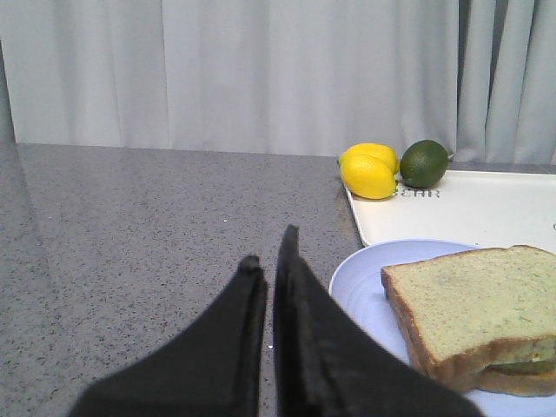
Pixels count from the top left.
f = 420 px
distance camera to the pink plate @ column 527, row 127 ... Not in view
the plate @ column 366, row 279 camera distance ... 41.4 cm
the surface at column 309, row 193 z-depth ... 62.9 cm
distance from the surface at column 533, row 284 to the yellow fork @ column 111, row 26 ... Can't see any yellow fork
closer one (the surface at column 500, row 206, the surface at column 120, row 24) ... The surface at column 500, row 206
